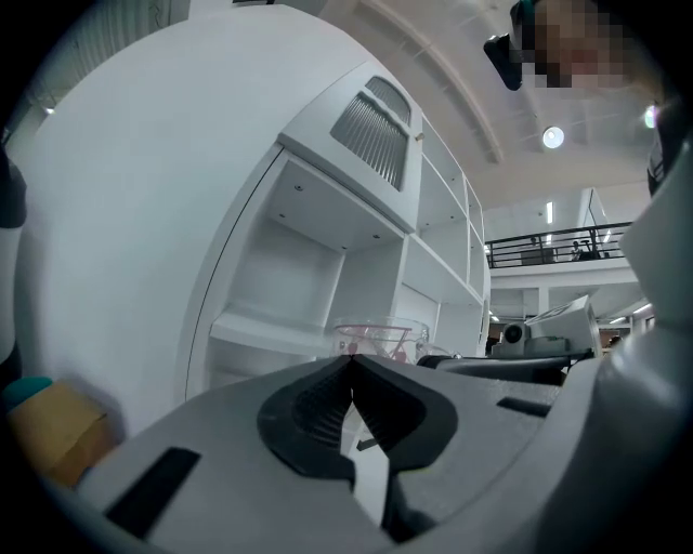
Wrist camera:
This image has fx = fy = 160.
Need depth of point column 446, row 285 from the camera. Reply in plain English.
Maybe 56.1 cm.
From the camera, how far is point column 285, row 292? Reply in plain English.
Approximately 42.1 cm.
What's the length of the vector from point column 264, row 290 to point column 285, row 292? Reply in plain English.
Roughly 5.4 cm in a straight line.
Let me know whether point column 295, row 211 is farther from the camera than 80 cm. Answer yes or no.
No.
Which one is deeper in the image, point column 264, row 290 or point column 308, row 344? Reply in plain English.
Point column 264, row 290, by depth.
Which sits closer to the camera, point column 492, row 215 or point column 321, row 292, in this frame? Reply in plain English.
Closer: point column 321, row 292
